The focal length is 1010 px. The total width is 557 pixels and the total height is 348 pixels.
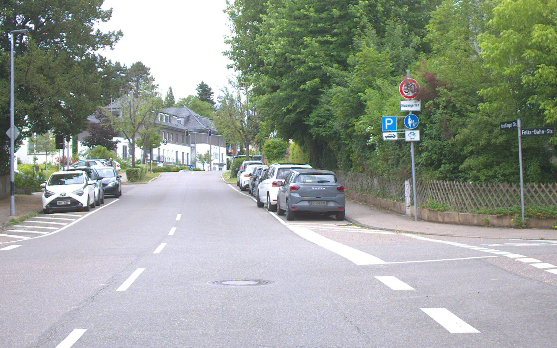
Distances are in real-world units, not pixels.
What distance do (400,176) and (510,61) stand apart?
848 centimetres

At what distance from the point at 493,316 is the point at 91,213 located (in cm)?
2547

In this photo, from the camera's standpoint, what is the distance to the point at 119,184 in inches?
1867

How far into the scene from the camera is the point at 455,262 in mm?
14967

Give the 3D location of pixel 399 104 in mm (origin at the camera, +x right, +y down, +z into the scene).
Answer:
(3526, -2020, 29401)

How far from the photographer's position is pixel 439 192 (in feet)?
92.8

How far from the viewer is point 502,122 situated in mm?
26814

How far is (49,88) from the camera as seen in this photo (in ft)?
130

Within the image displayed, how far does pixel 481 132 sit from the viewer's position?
27063 millimetres

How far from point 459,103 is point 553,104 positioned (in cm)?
492

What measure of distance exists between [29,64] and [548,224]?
21.6m

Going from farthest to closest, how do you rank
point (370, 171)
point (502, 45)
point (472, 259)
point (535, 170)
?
point (370, 171) > point (535, 170) > point (502, 45) > point (472, 259)

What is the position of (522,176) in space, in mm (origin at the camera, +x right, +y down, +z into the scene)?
(6505, 62, 26952)

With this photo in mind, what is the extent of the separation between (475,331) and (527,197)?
58.1ft

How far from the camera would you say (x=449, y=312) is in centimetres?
1012

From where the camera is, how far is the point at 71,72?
39.5 meters

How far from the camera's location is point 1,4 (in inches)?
1579

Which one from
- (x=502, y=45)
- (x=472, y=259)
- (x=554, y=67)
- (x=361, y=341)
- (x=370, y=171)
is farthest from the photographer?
(x=370, y=171)

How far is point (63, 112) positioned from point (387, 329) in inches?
1241

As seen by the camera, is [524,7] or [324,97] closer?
[524,7]

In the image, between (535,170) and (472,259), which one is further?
(535,170)

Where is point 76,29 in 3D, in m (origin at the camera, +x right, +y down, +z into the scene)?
(-8.15, -5.79, 40.90)

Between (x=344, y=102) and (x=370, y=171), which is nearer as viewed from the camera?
(x=344, y=102)
